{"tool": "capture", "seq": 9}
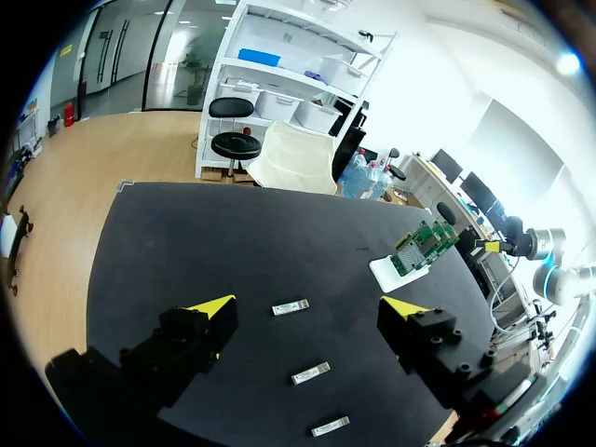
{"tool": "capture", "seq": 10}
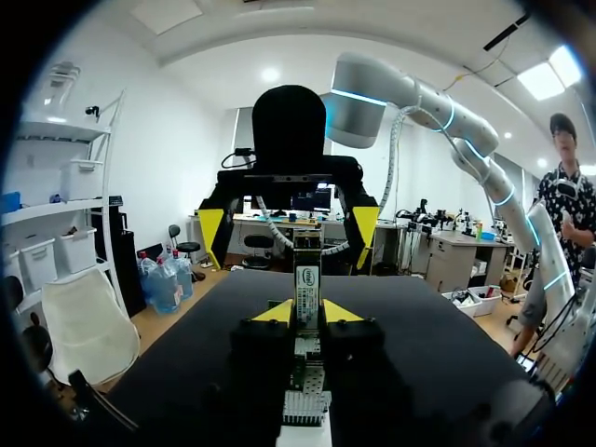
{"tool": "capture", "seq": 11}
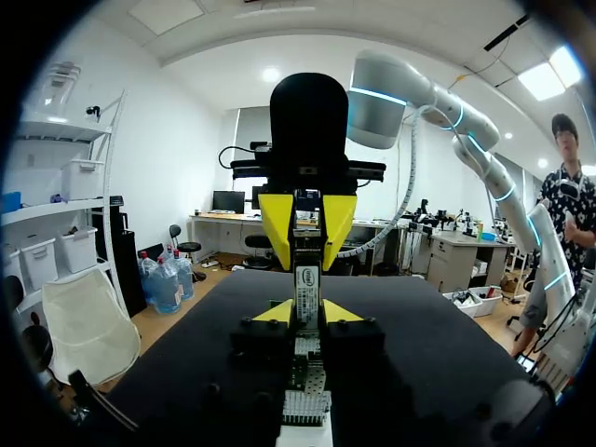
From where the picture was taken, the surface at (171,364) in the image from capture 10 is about 19.6 centimetres away.
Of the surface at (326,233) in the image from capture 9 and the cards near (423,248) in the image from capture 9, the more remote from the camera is the surface at (326,233) in the image from capture 9.
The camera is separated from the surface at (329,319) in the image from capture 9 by 28.9 centimetres.
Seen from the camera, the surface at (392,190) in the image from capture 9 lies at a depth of 299.3 centimetres.
